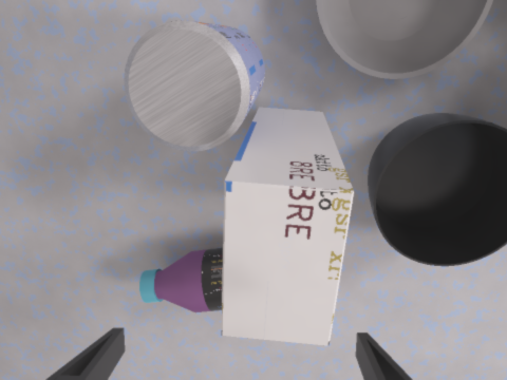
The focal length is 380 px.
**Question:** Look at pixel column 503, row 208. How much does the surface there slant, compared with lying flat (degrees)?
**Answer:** 85

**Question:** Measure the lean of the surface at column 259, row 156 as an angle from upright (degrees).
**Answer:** 0

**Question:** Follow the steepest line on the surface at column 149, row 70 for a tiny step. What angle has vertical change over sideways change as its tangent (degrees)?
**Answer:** 0

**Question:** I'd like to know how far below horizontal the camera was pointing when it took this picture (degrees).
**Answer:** 67

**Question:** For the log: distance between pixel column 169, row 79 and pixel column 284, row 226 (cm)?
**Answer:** 9.6

